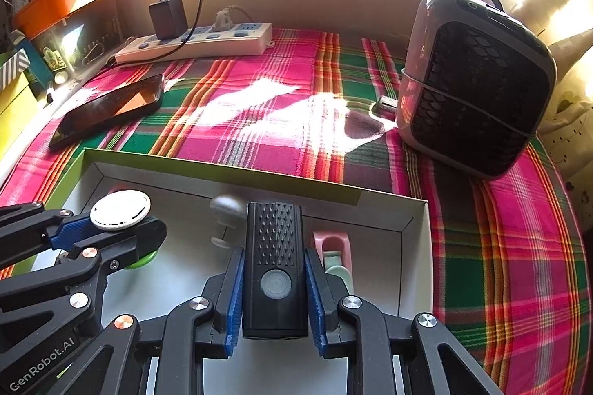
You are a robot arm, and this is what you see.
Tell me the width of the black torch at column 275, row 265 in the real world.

2.6 centimetres.

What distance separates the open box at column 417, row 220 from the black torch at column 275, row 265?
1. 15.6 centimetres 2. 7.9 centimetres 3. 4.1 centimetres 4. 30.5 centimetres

2

